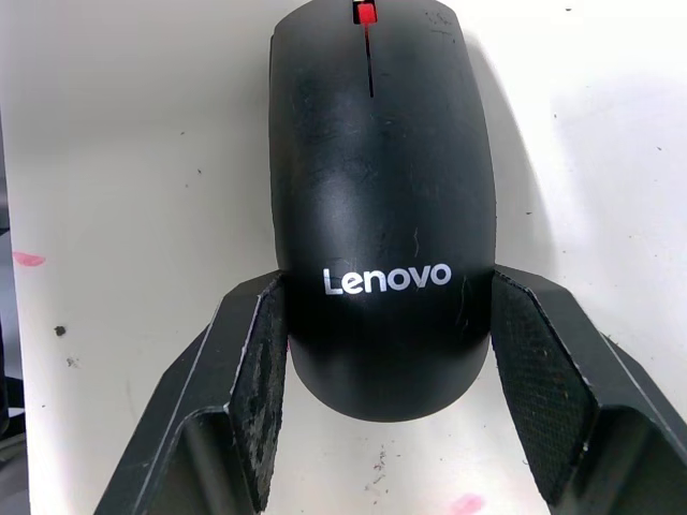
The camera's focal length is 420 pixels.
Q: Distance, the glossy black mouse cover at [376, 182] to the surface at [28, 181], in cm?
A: 11.5cm
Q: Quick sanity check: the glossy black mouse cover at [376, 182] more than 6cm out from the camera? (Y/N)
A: Y
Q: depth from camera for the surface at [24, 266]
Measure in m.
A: 0.128m
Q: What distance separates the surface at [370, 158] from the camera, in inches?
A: 3.5in
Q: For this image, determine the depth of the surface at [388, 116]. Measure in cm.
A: 9.2cm
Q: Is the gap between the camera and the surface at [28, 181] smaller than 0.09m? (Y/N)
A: N
